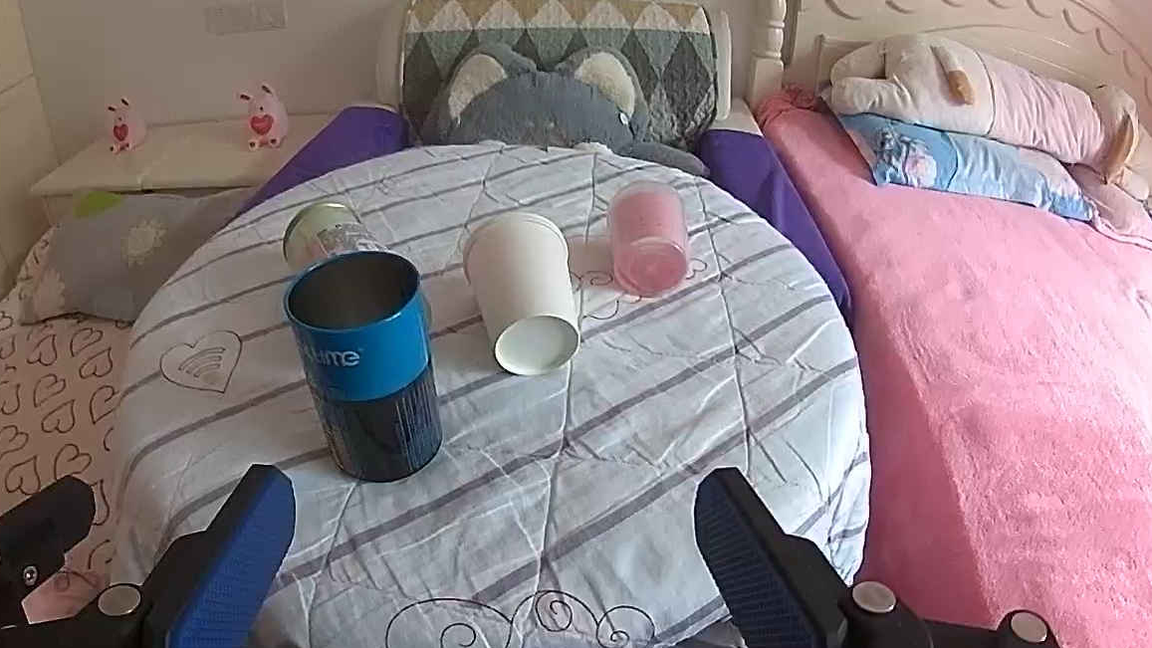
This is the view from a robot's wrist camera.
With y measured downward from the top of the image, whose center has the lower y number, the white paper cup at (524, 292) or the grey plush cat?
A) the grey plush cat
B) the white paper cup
A
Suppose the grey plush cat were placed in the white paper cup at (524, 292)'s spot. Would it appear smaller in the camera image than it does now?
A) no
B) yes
A
